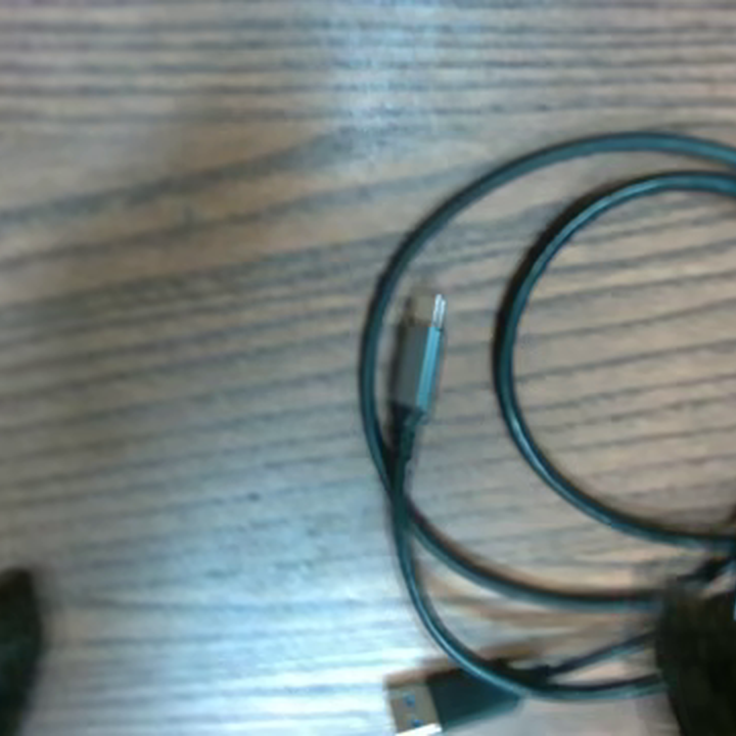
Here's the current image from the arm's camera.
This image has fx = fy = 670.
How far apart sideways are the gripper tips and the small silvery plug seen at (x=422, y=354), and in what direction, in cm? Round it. Looks like 2 centimeters to the right.
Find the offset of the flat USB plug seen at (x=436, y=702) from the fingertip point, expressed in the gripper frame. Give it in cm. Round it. Move 3 centimeters to the right, 11 centimeters down and 6 centimeters forward.
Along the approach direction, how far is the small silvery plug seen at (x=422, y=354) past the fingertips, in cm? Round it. Looks like 8 centimeters.
